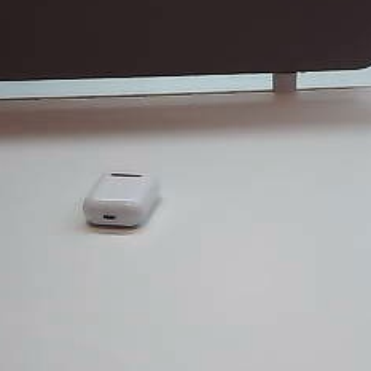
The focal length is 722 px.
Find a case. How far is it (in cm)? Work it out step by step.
Position in the image: (118, 199)
Endpoints: (83, 200), (160, 200)
Size in pixels = 160 - 83 = 77 px
Physical size ≈ 5.3 cm
Distance from the camera = focal length × physical size / size in pixels = 722 × 5.3 / 77 = 49.7 cm
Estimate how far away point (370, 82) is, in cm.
72.9
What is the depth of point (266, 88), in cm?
71.9
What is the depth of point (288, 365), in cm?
35.3
